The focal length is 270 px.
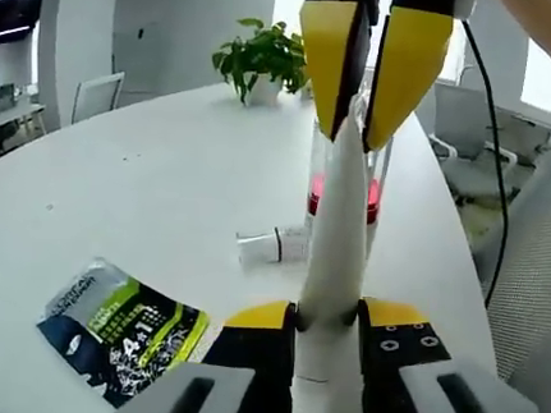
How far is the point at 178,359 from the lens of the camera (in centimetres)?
17.3

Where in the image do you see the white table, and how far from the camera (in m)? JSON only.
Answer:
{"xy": [100, 191], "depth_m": 0.383}

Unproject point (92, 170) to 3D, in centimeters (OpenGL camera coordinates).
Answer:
(-36.8, 5.7, -44.4)

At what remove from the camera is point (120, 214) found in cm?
33.3

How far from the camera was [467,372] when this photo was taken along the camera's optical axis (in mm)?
45

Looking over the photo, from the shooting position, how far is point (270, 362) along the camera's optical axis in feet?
0.225

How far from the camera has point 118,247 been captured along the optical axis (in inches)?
10.92

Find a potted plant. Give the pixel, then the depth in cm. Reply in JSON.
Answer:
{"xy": [258, 62], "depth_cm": 82.8}

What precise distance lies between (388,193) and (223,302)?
29.9 cm

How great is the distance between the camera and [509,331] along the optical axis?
0.158 metres

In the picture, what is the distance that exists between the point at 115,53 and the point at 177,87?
1227mm

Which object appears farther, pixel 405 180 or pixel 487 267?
pixel 405 180

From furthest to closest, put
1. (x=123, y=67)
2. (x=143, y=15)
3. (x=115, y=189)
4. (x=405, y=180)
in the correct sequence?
(x=123, y=67), (x=143, y=15), (x=405, y=180), (x=115, y=189)

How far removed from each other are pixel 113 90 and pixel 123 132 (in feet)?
2.304

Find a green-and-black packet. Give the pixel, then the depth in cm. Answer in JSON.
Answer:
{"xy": [119, 325], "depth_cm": 18.9}

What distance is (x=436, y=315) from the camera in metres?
0.201

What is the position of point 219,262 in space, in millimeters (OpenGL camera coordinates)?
(-59, -58, -271)

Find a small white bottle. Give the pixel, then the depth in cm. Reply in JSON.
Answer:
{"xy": [270, 246], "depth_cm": 26.2}

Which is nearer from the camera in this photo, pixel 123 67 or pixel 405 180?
pixel 405 180

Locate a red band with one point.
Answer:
[371, 191]

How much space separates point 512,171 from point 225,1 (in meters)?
2.998

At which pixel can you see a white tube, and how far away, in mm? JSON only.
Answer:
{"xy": [335, 235], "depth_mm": 81}

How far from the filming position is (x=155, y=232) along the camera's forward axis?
30.8cm
